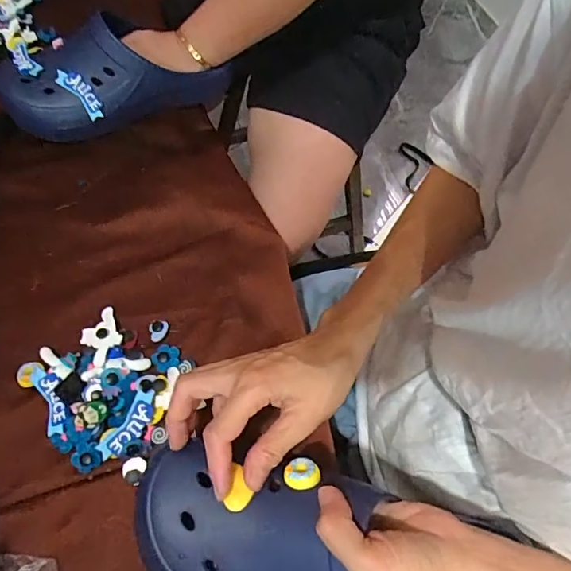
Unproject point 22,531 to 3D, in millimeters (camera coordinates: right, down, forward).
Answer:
(-210, 196, 370)

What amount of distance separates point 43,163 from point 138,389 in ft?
1.01

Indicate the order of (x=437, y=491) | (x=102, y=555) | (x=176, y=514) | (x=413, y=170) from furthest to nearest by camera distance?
(x=413, y=170), (x=437, y=491), (x=102, y=555), (x=176, y=514)

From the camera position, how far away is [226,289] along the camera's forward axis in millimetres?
466

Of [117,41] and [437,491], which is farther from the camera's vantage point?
[117,41]

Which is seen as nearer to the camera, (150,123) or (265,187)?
(150,123)

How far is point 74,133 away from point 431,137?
39.4 centimetres

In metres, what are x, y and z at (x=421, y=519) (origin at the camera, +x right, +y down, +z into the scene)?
(0.083, 0.143, 0.300)

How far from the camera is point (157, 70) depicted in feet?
1.76

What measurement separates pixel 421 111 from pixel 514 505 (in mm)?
1482

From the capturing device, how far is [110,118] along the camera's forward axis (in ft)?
1.75

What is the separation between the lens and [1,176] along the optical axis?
507 millimetres

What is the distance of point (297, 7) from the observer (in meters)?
0.52

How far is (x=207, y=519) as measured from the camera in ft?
1.04

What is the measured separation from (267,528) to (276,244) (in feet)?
0.92

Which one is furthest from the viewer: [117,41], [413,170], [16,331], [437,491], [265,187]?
[413,170]

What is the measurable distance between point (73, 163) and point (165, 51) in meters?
0.17

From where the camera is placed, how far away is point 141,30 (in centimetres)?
54.3

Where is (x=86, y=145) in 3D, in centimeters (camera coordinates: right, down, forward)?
(-23.5, -16.6, 54.2)

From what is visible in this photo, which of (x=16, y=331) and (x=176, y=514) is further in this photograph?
(x=16, y=331)

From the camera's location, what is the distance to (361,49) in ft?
2.17

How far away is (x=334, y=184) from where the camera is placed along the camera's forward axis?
0.69m

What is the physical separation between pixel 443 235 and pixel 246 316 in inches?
7.56
